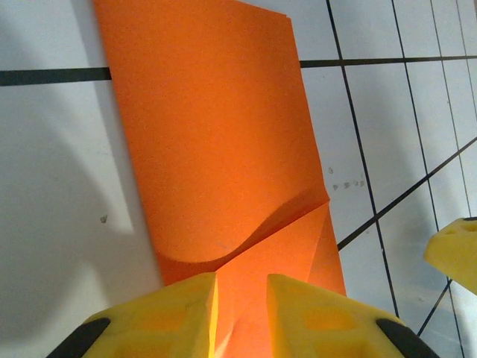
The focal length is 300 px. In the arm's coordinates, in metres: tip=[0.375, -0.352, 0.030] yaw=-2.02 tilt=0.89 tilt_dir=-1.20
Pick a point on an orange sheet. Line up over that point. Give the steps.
Orange sheet: pixel (206, 74)
Going straight down, the gripper lands at: (207, 279)
Offset right in the image ≈ -0.004 m
Offset up in the image ≈ 0.078 m
Image right, in the arm's axes = (cos(yaw), sin(yaw)) = (cos(-2.02), sin(-2.02)) = (-0.434, -0.901)
Image up, in the arm's axes = (-sin(yaw), cos(yaw)) = (0.901, -0.434)
Move = offset right × image right + offset up × image up = -0.004 × (-0.434, -0.901) + 0.078 × (0.901, -0.434) = (0.072, -0.030) m
Target = tip + move = (0.375, -0.352) + (0.072, -0.030) = (0.447, -0.382) m
Length of the move = √(0.072² + (-0.030)²) = 0.078 m
Lined up before the move (within 0.02 m)? 0.078 ≥ 0.02, so no
